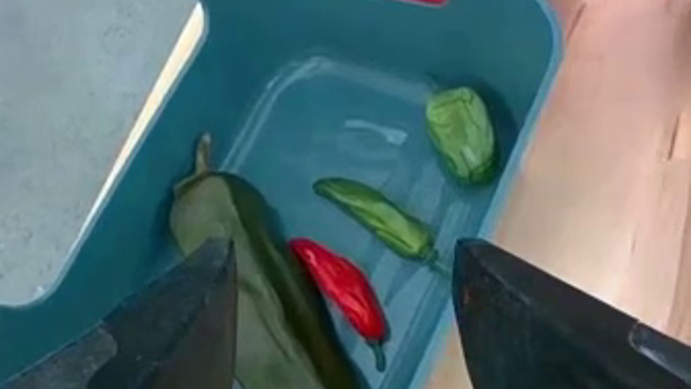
Q1. From this vantage point, how far off is the spot at pixel x=241, y=184 in cm? No need to be exact.
A1. 27 cm

Q2. How far away from the viewer does the spot at pixel x=58, y=73 sit in cm? No need to be exact.
A2. 142 cm

Q3. what depth is the spot at pixel x=480, y=355 at
In cm, please. No need to be exact.
A3. 10 cm

